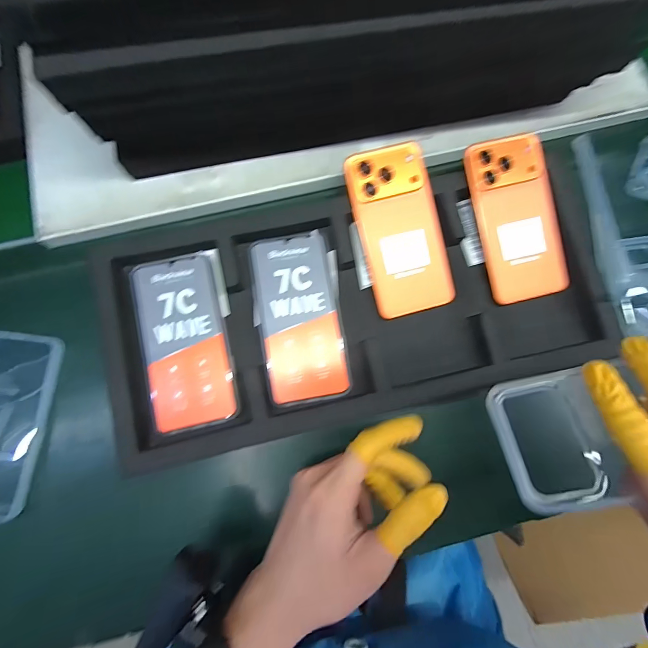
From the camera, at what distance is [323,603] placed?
20.5 cm

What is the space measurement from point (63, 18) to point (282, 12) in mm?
150

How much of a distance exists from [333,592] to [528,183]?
39.1cm

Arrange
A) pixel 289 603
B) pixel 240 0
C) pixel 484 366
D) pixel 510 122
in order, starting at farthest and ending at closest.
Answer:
pixel 510 122
pixel 484 366
pixel 240 0
pixel 289 603

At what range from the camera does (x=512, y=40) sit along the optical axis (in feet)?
0.98

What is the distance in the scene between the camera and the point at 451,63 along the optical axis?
1.098 feet

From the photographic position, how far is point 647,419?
19.3cm

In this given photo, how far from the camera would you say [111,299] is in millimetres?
322

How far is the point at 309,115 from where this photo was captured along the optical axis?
15.32 inches

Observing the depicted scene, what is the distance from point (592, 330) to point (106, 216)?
19.94 inches

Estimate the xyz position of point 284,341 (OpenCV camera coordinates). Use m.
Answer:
(-0.039, 0.017, 0.327)

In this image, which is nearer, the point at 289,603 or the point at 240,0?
the point at 289,603

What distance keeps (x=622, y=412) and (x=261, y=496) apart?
30.1cm

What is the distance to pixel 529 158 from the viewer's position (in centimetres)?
33.9

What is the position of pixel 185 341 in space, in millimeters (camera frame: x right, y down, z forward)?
(-133, 17, 324)

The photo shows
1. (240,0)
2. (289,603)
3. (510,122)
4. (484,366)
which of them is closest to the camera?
(289,603)

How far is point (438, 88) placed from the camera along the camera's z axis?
356mm

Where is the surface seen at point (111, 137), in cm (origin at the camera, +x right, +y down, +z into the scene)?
(-18.8, -16.6, 30.0)

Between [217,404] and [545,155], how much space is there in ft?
1.35

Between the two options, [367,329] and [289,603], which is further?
[367,329]

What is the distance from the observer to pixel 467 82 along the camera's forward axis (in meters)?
0.34

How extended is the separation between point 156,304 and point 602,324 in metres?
0.44

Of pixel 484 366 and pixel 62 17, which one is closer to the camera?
pixel 62 17
